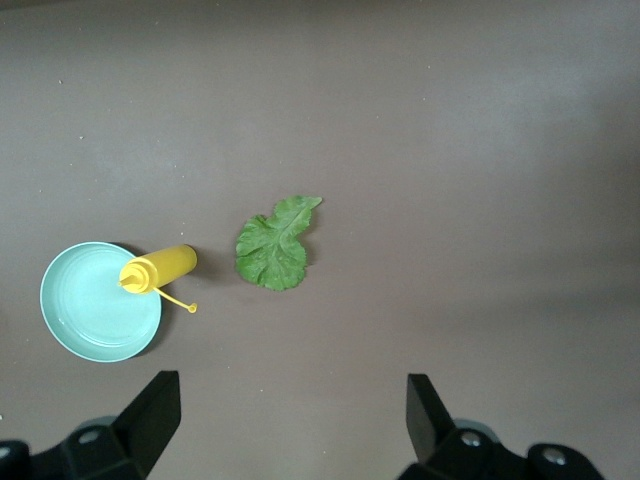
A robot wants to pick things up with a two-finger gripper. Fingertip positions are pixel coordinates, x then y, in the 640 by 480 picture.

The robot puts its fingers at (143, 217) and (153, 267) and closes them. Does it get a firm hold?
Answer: No

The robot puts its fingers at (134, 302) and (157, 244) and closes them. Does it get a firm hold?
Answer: Yes

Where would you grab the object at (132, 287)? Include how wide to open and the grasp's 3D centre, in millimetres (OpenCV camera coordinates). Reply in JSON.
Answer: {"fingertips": [[134, 249], [156, 297]], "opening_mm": 66, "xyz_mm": [-224, 41, 488]}

